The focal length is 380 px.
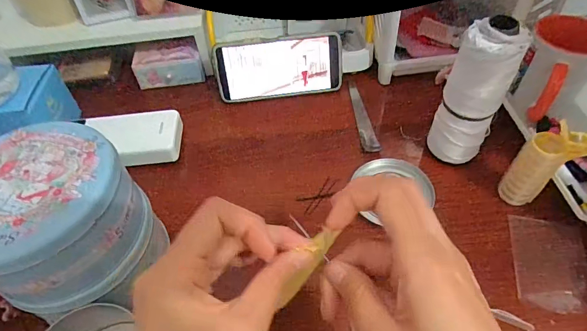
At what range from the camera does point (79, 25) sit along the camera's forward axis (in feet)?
1.701

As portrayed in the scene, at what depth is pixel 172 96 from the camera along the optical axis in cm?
56.4

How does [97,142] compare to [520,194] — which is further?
[520,194]

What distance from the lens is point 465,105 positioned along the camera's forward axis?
0.380 metres

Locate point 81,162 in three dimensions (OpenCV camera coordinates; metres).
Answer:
(-0.163, -0.002, 0.295)

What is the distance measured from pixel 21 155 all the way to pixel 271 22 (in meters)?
0.408

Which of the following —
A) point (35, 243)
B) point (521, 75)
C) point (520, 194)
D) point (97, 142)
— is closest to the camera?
point (35, 243)

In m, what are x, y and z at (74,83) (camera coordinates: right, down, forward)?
(-0.313, -0.117, 0.546)

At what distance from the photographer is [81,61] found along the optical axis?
21.22 inches

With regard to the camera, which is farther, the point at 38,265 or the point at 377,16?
the point at 377,16

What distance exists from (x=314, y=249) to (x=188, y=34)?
1.391ft

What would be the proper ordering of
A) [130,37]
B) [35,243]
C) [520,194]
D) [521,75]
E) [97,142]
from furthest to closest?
1. [130,37]
2. [521,75]
3. [520,194]
4. [97,142]
5. [35,243]

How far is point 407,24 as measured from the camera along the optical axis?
1.840 ft

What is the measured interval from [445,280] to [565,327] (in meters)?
0.253

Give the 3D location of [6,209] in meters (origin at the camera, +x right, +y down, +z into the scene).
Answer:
(-0.203, 0.031, 0.270)

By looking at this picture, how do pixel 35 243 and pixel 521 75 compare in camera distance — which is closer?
pixel 35 243

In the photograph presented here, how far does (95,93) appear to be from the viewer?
0.553 meters

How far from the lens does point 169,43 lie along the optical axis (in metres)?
0.537

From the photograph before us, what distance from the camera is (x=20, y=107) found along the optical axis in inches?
16.25

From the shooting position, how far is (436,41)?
549 mm

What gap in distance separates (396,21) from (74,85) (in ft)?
1.482

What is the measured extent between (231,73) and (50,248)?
31.6 centimetres

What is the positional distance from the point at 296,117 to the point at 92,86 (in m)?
0.298
